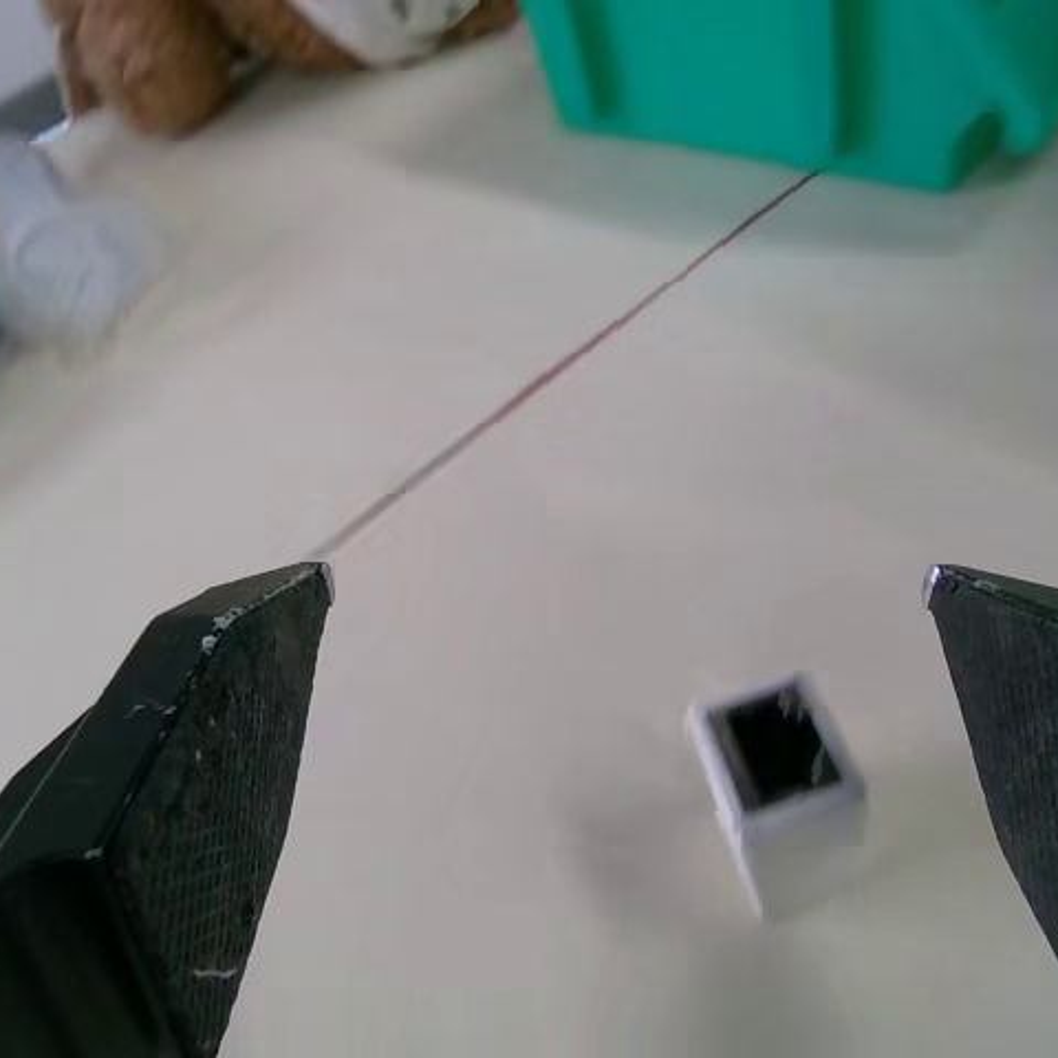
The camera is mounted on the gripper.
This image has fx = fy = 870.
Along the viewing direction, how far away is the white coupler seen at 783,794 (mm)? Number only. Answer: 125
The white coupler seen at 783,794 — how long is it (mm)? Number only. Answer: 29
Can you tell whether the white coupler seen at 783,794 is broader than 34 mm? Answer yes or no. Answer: no
